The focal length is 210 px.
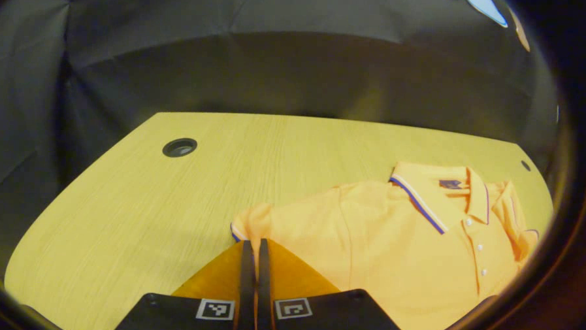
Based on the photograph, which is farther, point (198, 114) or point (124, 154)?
point (198, 114)

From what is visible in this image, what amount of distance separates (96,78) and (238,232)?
2.050ft

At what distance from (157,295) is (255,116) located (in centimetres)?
37.0

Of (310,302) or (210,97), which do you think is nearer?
(310,302)

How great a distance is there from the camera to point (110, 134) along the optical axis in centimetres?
46.0

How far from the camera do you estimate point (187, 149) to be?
278 mm

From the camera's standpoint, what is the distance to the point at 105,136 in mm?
464

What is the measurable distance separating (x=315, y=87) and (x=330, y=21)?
0.151 metres

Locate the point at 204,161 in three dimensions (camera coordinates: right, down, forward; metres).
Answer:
(-0.114, -0.004, 0.254)

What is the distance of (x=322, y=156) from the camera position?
0.293 meters

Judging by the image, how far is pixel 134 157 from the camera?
0.801 feet

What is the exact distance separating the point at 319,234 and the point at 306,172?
9.7 cm

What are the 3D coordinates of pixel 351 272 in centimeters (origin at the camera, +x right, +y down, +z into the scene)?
(5.7, 10.9, 16.1)

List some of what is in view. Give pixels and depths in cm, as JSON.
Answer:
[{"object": "wooden bench", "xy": [117, 218], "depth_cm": 15.6}]

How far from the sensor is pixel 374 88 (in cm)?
36.0

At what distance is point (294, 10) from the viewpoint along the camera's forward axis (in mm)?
274

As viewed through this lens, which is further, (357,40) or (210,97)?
(210,97)

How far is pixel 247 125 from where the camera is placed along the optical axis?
35.1cm
